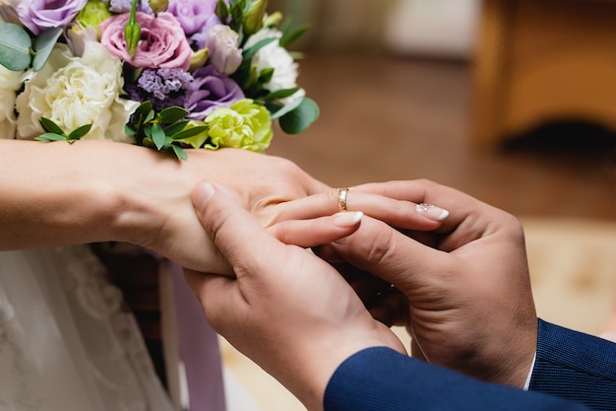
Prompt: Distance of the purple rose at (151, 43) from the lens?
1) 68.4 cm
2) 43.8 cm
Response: 1)

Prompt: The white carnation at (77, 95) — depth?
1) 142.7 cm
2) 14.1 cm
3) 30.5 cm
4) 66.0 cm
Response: 4)

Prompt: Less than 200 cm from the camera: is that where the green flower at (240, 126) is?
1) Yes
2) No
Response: 1)

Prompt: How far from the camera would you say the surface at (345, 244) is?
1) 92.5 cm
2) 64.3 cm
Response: 2)

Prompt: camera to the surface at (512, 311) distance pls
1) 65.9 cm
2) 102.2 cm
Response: 1)

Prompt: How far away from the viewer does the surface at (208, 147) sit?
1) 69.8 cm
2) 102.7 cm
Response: 1)

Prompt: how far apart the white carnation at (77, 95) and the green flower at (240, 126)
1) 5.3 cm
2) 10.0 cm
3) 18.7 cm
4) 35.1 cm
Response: 2)

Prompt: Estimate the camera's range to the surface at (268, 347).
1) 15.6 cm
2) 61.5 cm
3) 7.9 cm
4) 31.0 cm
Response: 2)

